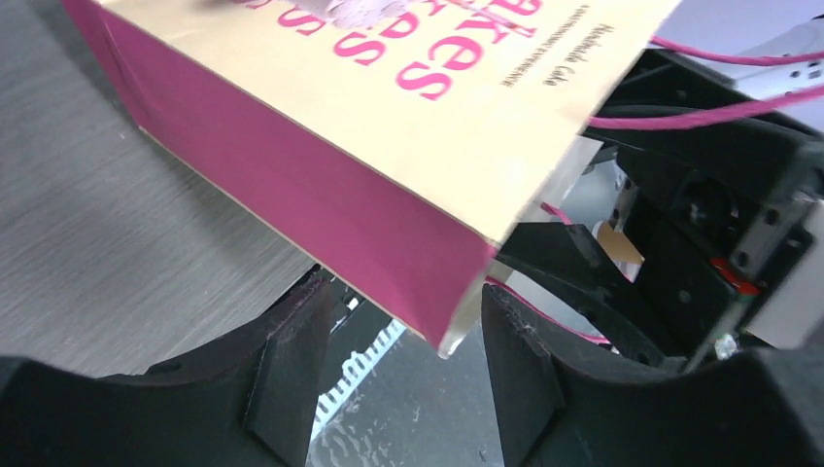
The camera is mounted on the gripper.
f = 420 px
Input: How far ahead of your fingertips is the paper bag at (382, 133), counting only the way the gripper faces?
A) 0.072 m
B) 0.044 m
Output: B
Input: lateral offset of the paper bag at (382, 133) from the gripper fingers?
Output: 0.008 m left
